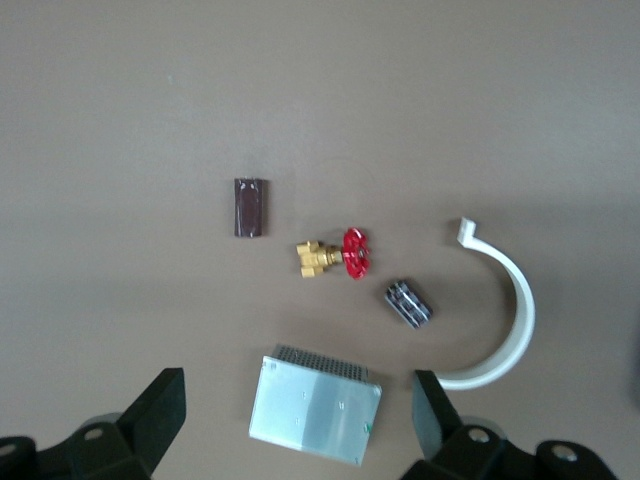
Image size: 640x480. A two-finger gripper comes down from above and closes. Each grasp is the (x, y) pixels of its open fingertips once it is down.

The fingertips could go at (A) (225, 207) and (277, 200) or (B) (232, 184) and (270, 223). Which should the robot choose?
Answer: A

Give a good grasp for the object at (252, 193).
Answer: [[229, 206], [273, 208]]

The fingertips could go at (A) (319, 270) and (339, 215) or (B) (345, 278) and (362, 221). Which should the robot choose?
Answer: B

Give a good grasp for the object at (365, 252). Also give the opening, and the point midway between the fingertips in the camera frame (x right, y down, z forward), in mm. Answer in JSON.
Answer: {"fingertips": [[341, 211], [365, 290]], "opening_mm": 87, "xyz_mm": [32, 8, 405]}

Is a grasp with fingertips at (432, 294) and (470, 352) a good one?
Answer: No

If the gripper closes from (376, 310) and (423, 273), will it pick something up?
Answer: Yes

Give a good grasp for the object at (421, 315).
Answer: [[390, 314], [425, 285]]

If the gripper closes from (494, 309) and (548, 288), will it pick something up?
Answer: Yes

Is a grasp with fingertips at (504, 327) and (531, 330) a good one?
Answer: Yes

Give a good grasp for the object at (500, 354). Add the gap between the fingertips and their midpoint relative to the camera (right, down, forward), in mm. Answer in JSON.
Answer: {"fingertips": [[504, 306], [538, 308]], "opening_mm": 35, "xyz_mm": [209, 66, 406]}

